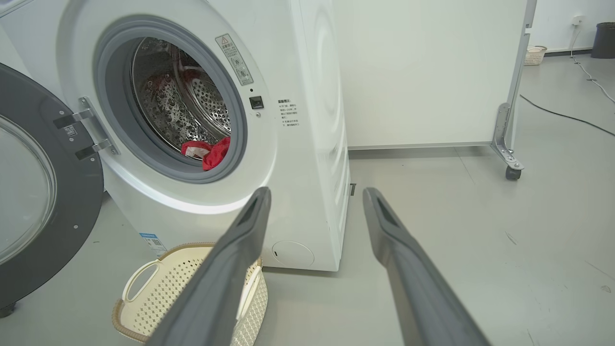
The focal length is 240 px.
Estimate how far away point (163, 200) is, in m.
0.596
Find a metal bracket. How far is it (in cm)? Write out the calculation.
Position in the image: (498, 144)
Edges: (497, 112), (509, 166)
Size in the image = sqrt((509 - 497)**2 + (166 - 112)**2) = 55 px
Actual size ~ 20.8 cm
Depth = focal length * actual size / size in the image = 240 * 20.8 / 55 = 90.8 cm
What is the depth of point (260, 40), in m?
0.339
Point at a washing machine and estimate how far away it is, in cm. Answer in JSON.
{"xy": [161, 73], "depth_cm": 63.0}
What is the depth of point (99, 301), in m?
0.692
